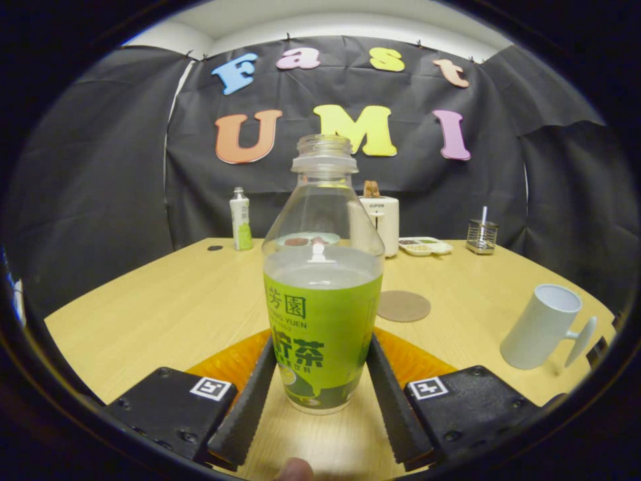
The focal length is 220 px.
Depth reading at the uncapped green-labelled bottle @ (322, 314) (centimeters)?
9.2 centimetres

Camera-to-point (348, 302) range (centimeters)?
9.3 centimetres

Work out how far the round brown coaster @ (403, 306) is from the camera's viewpoint. I need it in centimeters.
29.8 centimetres

How long would a straight line from the small bottle @ (240, 228) to the uncapped green-labelled bottle @ (322, 314) be (centimeters)?
57.6 centimetres

